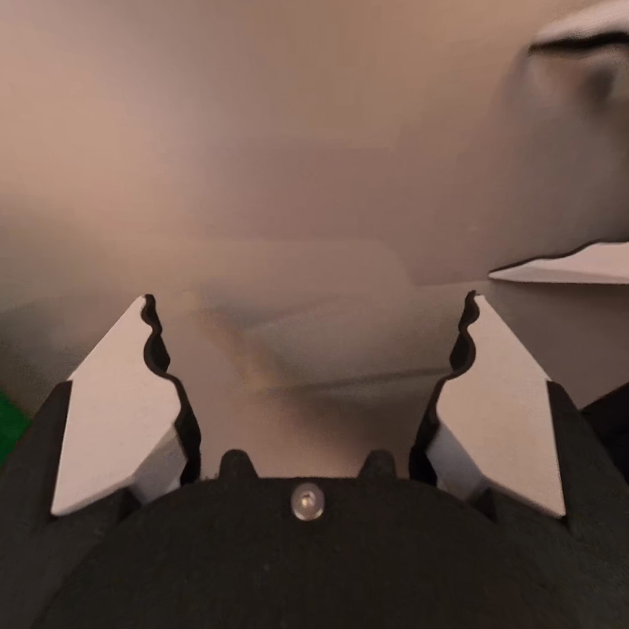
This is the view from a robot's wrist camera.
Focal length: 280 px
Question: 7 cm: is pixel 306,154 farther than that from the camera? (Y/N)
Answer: Y

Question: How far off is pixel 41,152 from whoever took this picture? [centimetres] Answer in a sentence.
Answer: The distance between the lens and pixel 41,152 is 14.2 cm.

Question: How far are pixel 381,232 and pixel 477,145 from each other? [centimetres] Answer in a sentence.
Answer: The direct distance between pixel 381,232 and pixel 477,145 works out to 7.6 cm.

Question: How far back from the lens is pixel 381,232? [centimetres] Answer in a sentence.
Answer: The camera sees pixel 381,232 at a depth of 17.2 cm.

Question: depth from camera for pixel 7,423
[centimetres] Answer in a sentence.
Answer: Looking through the camera, pixel 7,423 is about 16.2 cm away.

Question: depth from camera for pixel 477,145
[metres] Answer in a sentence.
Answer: Pixel 477,145 is at a depth of 0.165 m.

